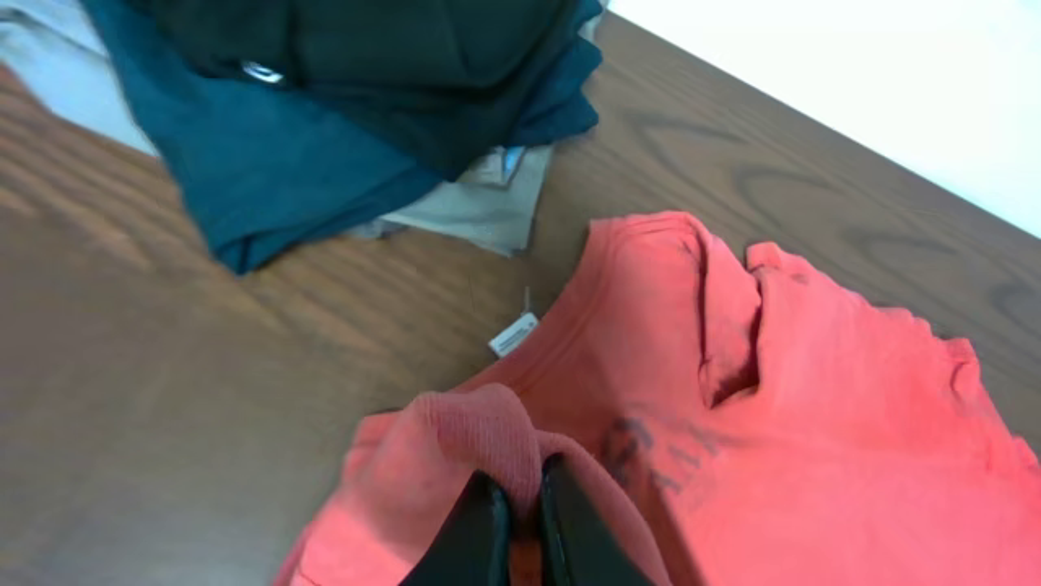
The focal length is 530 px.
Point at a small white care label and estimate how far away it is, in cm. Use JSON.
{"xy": [508, 341], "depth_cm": 30.0}
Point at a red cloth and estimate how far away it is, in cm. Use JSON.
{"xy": [789, 425], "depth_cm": 32.6}
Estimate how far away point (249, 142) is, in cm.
23.9
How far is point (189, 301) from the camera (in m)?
0.265
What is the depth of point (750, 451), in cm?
31.4
